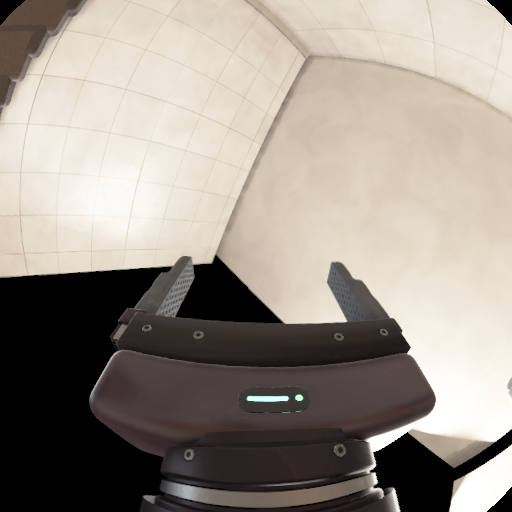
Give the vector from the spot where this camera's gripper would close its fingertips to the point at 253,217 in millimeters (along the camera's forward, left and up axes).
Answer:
(1810, 29, 381)

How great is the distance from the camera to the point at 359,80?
115.2 cm

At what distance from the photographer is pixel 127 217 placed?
4.493 ft

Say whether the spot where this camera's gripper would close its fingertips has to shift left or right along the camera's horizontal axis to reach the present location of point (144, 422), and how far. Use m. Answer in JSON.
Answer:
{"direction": "left", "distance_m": 0.033}

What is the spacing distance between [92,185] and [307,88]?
1989 mm

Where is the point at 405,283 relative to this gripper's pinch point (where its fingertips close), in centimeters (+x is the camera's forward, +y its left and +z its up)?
(96.4, -99.1, -17.2)

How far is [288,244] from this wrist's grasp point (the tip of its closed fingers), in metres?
1.595

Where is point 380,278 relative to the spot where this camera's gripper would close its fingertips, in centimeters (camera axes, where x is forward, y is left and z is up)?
(108.3, -85.1, -14.3)

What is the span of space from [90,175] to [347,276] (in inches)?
60.57

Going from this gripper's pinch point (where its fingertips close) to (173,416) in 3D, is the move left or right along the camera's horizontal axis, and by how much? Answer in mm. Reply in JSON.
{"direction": "left", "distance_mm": 25}

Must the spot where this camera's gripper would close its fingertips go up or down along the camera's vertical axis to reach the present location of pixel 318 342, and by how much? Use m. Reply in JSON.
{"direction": "down", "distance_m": 0.019}

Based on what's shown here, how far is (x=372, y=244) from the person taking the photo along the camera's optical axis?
4.197ft

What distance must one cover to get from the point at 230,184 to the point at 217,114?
68.8 centimetres

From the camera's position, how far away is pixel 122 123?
94.5 centimetres

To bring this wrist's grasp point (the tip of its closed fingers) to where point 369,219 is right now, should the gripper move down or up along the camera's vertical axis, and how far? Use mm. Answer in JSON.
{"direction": "up", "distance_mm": 265}

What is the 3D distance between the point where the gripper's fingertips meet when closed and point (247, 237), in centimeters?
188.2

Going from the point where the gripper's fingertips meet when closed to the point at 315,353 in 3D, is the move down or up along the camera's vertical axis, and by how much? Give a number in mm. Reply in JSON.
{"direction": "down", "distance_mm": 21}

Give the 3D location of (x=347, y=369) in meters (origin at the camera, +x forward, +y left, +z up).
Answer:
(0.054, -0.028, -0.035)

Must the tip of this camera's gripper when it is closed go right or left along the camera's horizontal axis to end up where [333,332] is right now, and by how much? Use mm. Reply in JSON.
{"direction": "right", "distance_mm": 24}

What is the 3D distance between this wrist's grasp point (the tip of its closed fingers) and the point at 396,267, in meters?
1.376
